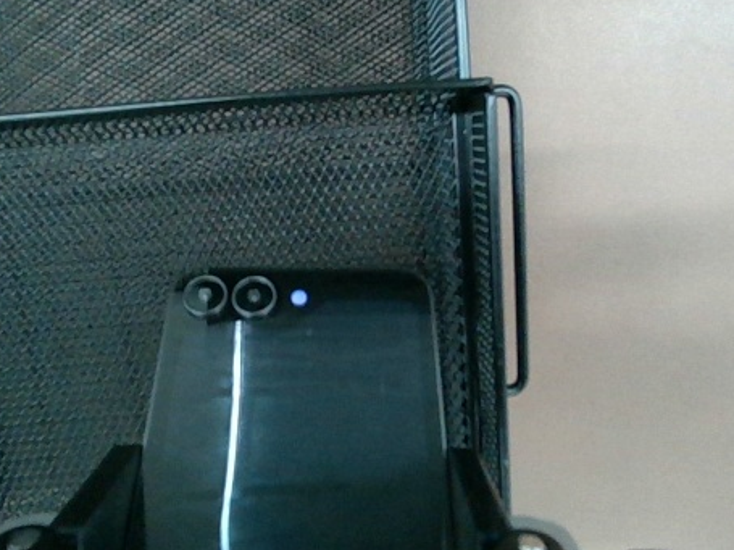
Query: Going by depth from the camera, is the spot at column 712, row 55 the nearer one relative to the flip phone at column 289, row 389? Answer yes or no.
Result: No.
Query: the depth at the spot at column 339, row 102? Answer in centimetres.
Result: ~16 centimetres.
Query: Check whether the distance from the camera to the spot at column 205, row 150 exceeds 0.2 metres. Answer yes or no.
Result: Yes.
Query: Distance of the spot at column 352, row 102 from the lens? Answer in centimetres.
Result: ~16 centimetres.
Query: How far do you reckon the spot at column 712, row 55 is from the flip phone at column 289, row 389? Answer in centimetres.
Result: ~27 centimetres.
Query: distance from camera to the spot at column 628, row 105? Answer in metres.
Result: ~0.30 metres.
